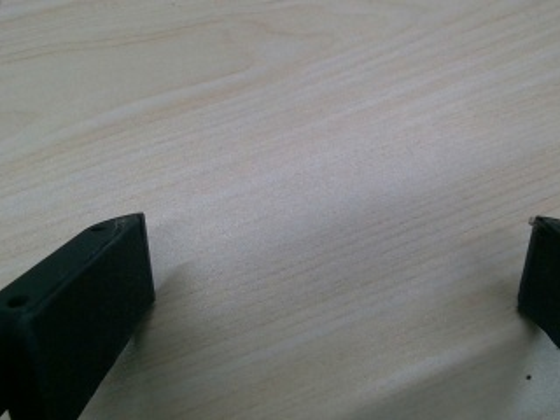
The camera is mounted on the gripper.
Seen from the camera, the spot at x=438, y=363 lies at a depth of 8.8 cm.
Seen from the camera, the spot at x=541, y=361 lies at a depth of 8.5 cm.
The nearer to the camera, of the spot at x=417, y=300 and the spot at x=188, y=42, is the spot at x=417, y=300.
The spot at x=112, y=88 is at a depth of 13.4 cm.
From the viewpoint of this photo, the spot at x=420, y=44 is 13.6 cm away.
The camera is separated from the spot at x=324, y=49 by 13.7 cm.
